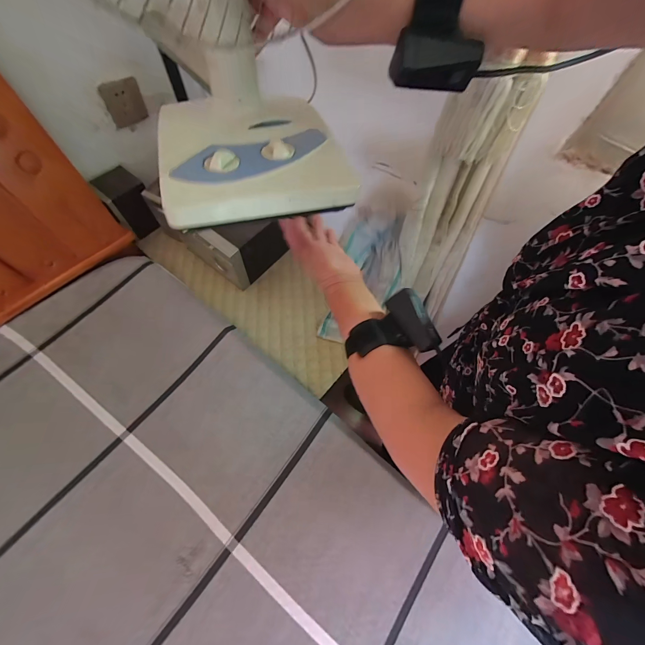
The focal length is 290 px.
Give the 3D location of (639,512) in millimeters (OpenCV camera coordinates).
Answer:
(124, 75, 115)

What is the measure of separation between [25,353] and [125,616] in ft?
1.763

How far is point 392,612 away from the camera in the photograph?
1.582 ft

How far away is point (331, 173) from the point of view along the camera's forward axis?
10.65 inches

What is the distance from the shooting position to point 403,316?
32.6cm

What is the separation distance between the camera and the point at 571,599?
0.118 m

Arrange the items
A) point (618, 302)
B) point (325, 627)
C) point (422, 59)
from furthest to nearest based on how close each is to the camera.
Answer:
1. point (325, 627)
2. point (422, 59)
3. point (618, 302)

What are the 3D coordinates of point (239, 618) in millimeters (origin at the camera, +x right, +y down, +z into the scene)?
(-134, 478, 472)

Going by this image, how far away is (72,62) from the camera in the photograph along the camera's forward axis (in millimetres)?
596

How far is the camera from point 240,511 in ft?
1.738

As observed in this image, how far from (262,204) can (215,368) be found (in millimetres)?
471

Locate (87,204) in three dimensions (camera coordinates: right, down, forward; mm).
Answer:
(-511, -257, 637)

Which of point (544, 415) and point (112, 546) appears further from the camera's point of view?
point (112, 546)

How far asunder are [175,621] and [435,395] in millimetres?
562

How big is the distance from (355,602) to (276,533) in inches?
6.52

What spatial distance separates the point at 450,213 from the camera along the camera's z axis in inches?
19.50

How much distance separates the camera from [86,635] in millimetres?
459

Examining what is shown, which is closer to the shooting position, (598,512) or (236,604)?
(598,512)

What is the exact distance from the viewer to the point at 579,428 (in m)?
0.148

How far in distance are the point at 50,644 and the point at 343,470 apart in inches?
20.56

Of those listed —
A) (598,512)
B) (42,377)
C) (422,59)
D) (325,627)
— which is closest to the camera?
(598,512)

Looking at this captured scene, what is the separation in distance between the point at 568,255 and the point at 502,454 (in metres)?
0.157

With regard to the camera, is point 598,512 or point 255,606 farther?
point 255,606
